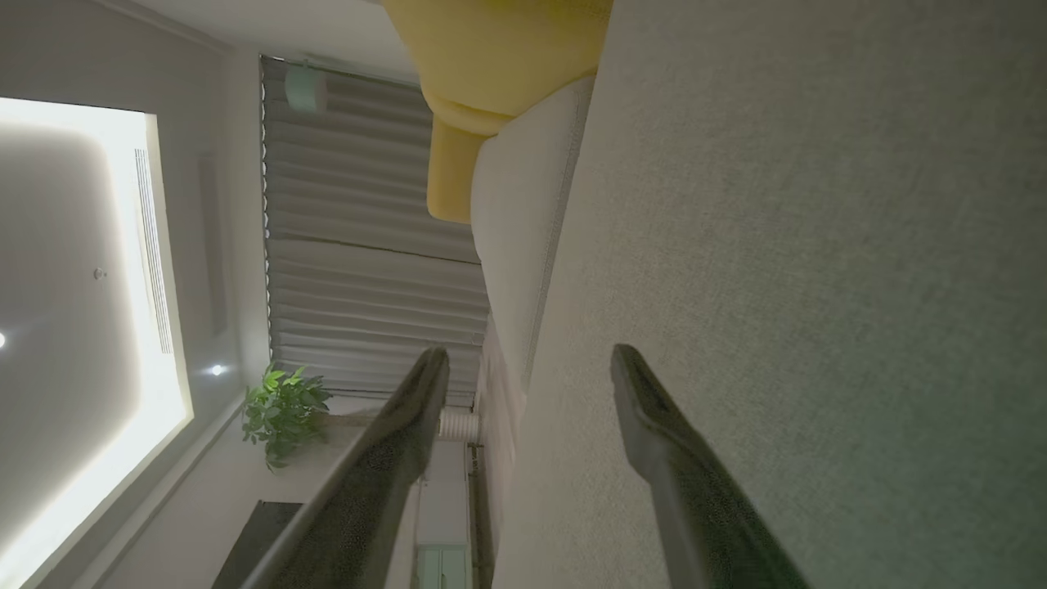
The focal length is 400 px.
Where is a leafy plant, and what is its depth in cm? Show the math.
Position in the image: (285, 406)
Endpoints: (261, 384), (310, 440)
Size in the image = √((310 − 261)² + (440 − 384)²) = 74 px
Actual size ≈ 62.4 cm
Depth = focal length × actual size ÷ size in the image = 400 × 62.4 ÷ 74 = 337.3 cm
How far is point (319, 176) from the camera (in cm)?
347.5
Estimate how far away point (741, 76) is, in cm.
16.8
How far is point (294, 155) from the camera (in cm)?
338.8
